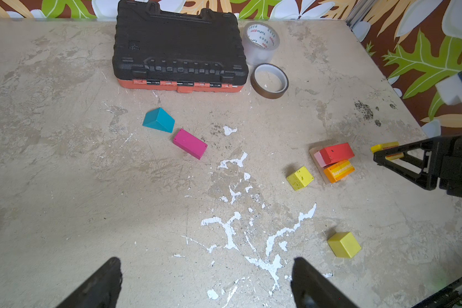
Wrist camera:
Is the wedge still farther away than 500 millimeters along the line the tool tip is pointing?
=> no
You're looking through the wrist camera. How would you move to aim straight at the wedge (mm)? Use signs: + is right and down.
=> (-84, -2)
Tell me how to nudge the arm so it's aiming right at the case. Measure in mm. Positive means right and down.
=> (-52, -118)
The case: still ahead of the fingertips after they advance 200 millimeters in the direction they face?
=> yes
